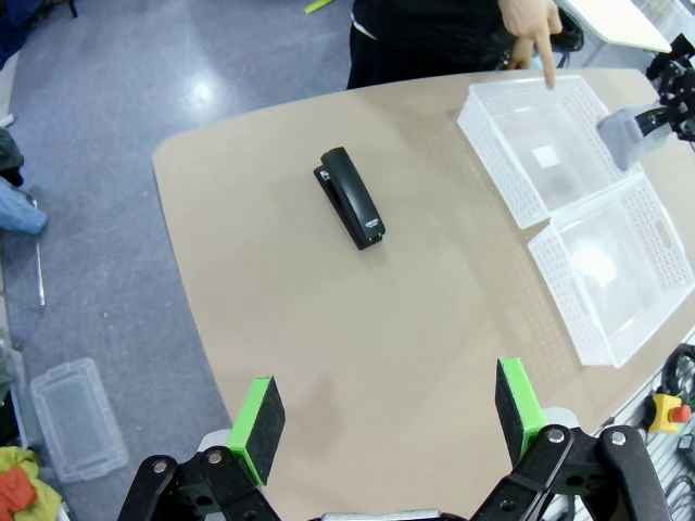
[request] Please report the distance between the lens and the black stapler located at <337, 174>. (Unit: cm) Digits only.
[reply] 43.6
